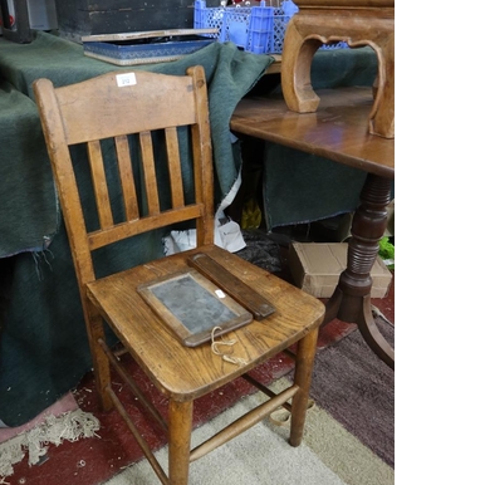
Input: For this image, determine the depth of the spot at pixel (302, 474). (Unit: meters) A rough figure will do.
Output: 1.4 m
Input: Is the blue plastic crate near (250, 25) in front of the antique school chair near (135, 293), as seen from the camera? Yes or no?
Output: no
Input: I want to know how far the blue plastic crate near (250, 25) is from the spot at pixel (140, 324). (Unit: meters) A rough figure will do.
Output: 0.9 m
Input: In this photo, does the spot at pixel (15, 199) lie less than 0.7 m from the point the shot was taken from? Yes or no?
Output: no
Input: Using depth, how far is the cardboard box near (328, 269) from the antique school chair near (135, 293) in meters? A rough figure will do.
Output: 1.0 m
